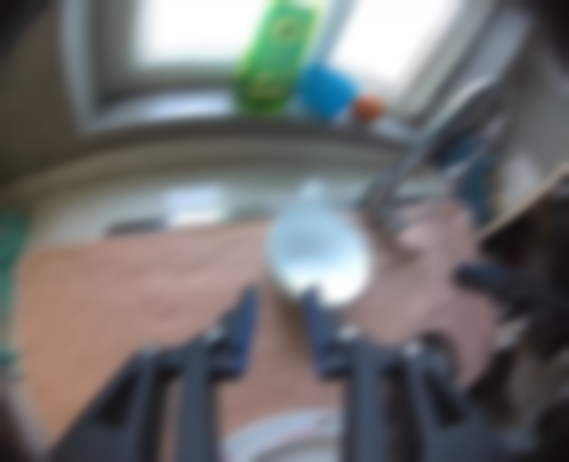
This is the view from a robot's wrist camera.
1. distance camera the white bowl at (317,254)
about 0.250 m
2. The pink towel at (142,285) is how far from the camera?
about 0.196 m
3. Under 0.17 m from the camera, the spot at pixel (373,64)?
no
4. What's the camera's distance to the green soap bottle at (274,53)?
about 0.214 m
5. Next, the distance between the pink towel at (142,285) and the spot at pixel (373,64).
about 0.663 m
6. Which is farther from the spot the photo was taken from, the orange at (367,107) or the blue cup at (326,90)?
the orange
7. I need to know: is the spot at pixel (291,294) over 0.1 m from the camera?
yes
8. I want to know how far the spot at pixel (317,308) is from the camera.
about 0.097 m
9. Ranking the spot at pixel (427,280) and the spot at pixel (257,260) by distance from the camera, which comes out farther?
the spot at pixel (427,280)
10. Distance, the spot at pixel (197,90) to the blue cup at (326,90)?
about 0.216 m
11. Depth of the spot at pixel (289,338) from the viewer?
about 0.216 m
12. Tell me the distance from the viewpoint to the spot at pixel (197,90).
about 0.293 m
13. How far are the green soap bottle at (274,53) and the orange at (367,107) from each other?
about 0.228 m
